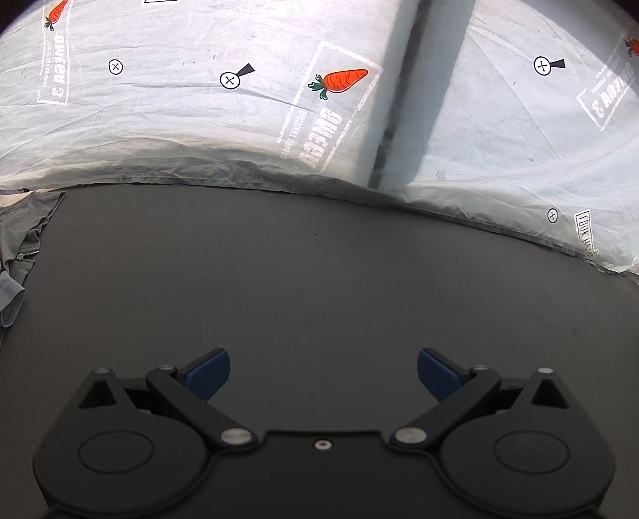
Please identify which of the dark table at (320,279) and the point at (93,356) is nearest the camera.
the point at (93,356)
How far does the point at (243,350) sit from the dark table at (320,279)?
about 112 mm
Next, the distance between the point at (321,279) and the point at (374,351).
about 95 mm
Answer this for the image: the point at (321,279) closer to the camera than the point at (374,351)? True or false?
false
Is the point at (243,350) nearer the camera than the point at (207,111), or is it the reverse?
the point at (243,350)
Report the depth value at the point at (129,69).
about 270 mm
